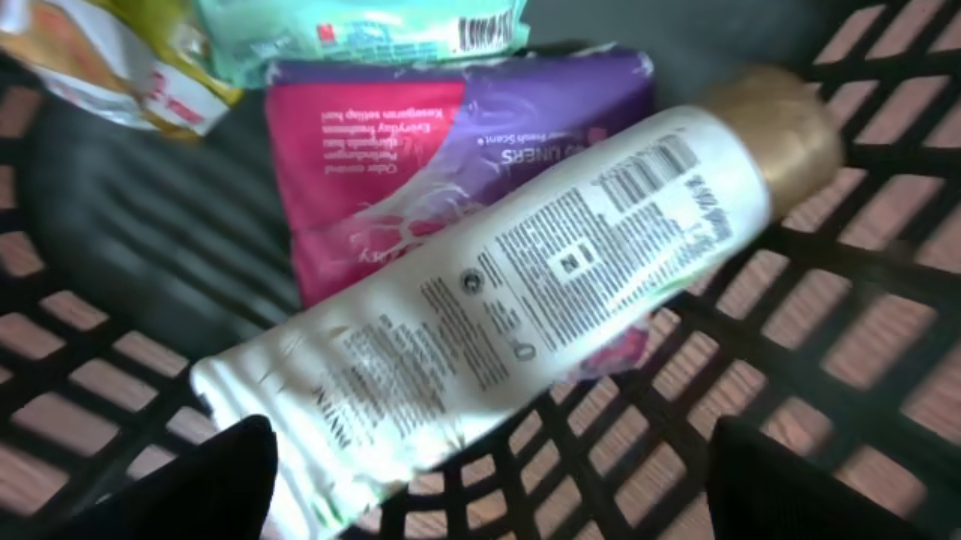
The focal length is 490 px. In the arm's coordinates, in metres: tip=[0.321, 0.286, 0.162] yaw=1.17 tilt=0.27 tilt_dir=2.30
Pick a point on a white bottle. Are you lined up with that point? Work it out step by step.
White bottle: at (511, 285)
Where the gripper would land: (458, 345)
Error right in the picture ≈ 0.016 m
Error up in the picture ≈ 0.019 m
Picture right, in the arm's axes = (cos(yaw), sin(yaw)) = (cos(1.17), sin(1.17)) = (0.390, 0.921)
Picture up, in the arm's axes = (-sin(yaw), cos(yaw)) = (-0.921, 0.390)
Move = error right · picture right + error up · picture up = 0.016 · (0.390, 0.921) + 0.019 · (-0.921, 0.390) = (-0.011, 0.022) m
Goal = tip + move = (0.321, 0.286) + (-0.011, 0.022) = (0.310, 0.308) m
Distance to move = √((-0.011)² + 0.022²) = 0.025 m
Lined up (within 0.02 m)? 0.025 ≥ 0.02, so no
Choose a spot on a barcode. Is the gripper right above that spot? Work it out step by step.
Barcode: at (638, 179)
Where the gripper would land: (458, 345)
Error right in the picture ≈ 0.052 m
Error up in the picture ≈ 0.050 m
Picture right, in the arm's axes = (cos(yaw), sin(yaw)) = (cos(1.17), sin(1.17)) = (0.390, 0.921)
Picture up, in the arm's axes = (-sin(yaw), cos(yaw)) = (-0.921, 0.390)
Move = error right · picture right + error up · picture up = 0.052 · (0.390, 0.921) + 0.050 · (-0.921, 0.390) = (-0.026, 0.067) m
Goal = tip + move = (0.321, 0.286) + (-0.026, 0.067) = (0.295, 0.353) m
Distance to move = √((-0.026)² + 0.067²) = 0.072 m
Lined up (within 0.02 m)? 0.072 ≥ 0.02, so no
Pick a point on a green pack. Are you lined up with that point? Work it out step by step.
Green pack: at (361, 23)
Where the gripper would land: (458, 345)
Error right in the picture ≈ -0.029 m
Error up in the picture ≈ 0.100 m
Picture right, in the arm's axes = (cos(yaw), sin(yaw)) = (cos(1.17), sin(1.17)) = (0.390, 0.921)
Picture up, in the arm's axes = (-sin(yaw), cos(yaw)) = (-0.921, 0.390)
Move = error right · picture right + error up · picture up = -0.029 · (0.390, 0.921) + 0.100 · (-0.921, 0.390) = (-0.103, 0.012) m
Goal = tip + move = (0.321, 0.286) + (-0.103, 0.012) = (0.218, 0.298) m
Distance to move = √((-0.103)² + 0.012²) = 0.104 m
Lined up (within 0.02 m)? 0.104 ≥ 0.02, so no
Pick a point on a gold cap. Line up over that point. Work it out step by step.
Gold cap: at (781, 128)
Where the gripper would land: (458, 345)
Error right in the picture ≈ 0.091 m
Error up in the picture ≈ 0.065 m
Picture right, in the arm's axes = (cos(yaw), sin(yaw)) = (cos(1.17), sin(1.17)) = (0.390, 0.921)
Picture up, in the arm's axes = (-sin(yaw), cos(yaw)) = (-0.921, 0.390)
Move = error right · picture right + error up · picture up = 0.091 · (0.390, 0.921) + 0.065 · (-0.921, 0.390) = (-0.024, 0.109) m
Goal = tip + move = (0.321, 0.286) + (-0.024, 0.109) = (0.297, 0.395) m
Distance to move = √((-0.024)² + 0.109²) = 0.112 m
Lined up already (within 0.02 m)? 0.112 ≥ 0.02, so no
